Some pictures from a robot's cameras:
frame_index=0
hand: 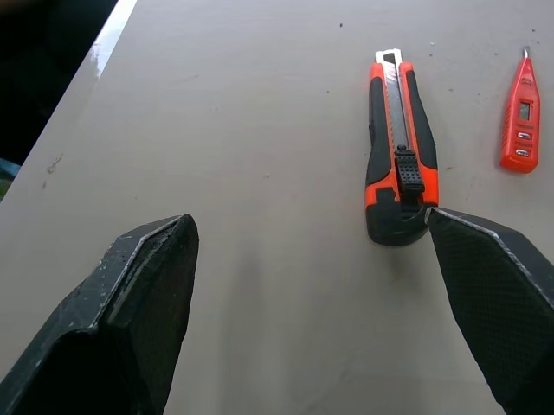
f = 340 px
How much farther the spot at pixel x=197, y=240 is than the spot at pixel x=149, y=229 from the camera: 21mm.
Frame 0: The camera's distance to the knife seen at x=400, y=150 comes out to 170mm.
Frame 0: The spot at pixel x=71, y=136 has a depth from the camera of 232mm.
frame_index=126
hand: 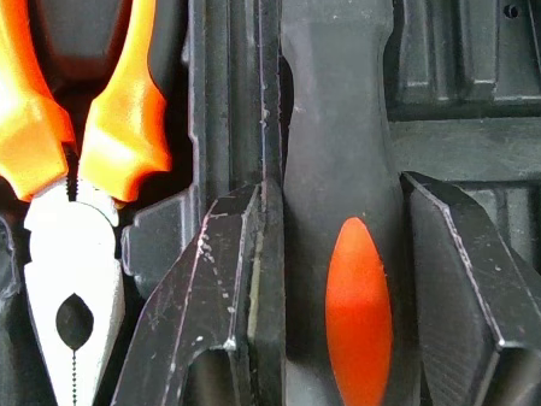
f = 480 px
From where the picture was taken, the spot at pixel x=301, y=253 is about 82mm away.
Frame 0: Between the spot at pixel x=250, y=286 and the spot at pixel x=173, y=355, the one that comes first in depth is the spot at pixel x=173, y=355.
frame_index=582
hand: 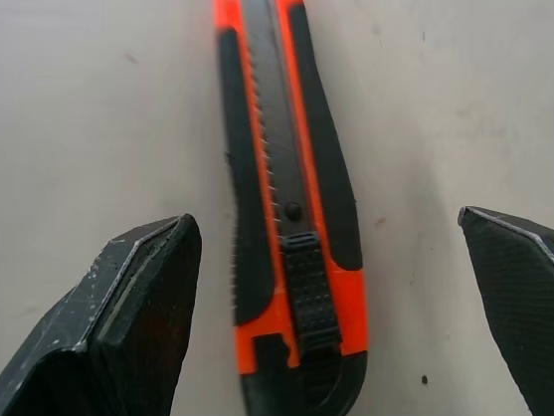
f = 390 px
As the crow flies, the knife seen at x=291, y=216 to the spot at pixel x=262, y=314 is 27mm.
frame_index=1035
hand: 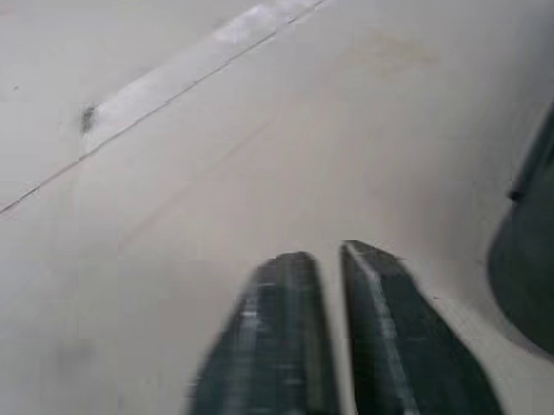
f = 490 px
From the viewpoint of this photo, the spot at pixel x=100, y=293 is 140mm away.
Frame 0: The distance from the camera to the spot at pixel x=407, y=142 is 176mm.
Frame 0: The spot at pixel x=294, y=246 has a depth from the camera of 165mm.
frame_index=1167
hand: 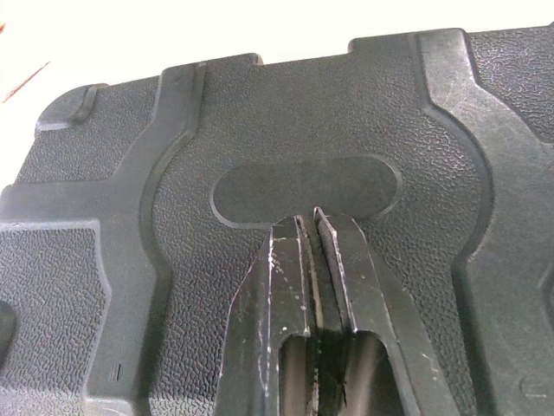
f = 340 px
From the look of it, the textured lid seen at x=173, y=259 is 119mm from the camera.
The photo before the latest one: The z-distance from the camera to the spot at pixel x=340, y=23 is 234mm.
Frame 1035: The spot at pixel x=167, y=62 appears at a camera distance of 207mm.
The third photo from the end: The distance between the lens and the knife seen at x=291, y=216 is 110mm.
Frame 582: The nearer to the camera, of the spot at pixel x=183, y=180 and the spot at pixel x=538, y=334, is the spot at pixel x=538, y=334.
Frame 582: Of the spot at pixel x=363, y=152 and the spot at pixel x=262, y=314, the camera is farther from the spot at pixel x=363, y=152.
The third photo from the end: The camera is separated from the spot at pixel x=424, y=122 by 128mm.
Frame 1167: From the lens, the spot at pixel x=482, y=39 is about 137mm away.
